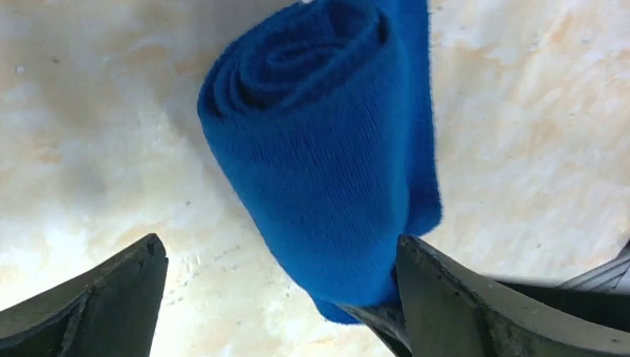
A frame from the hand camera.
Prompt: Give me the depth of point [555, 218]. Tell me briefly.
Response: Around 44.1 cm.

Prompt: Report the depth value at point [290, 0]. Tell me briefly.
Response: Roughly 16.3 cm.

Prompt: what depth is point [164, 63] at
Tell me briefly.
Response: 14.7 cm from the camera.

